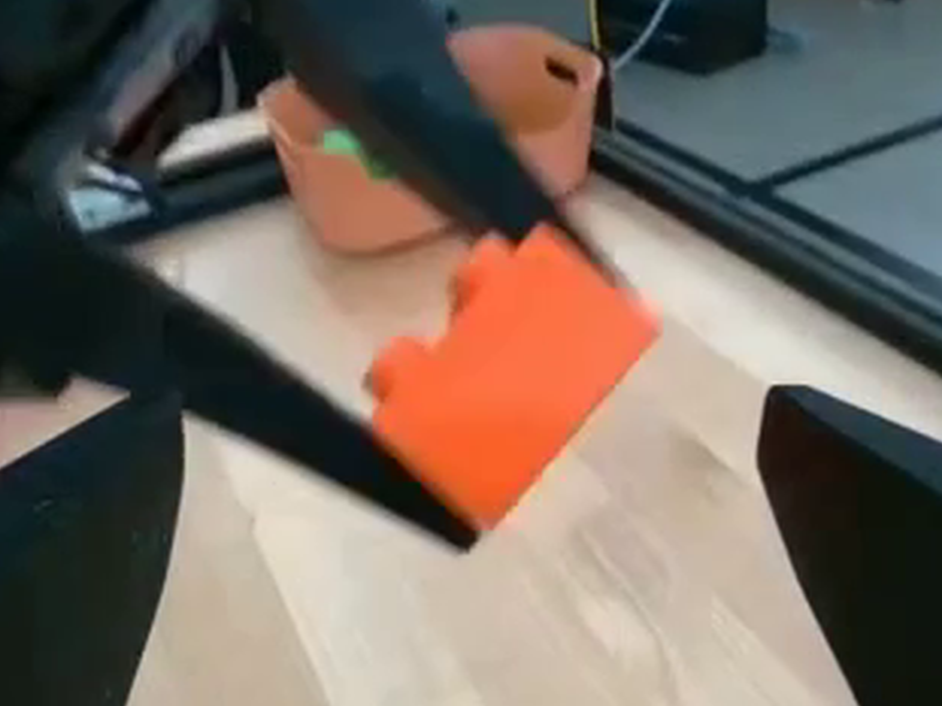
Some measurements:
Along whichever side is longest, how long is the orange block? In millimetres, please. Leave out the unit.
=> 37
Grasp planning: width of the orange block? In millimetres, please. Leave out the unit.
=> 22
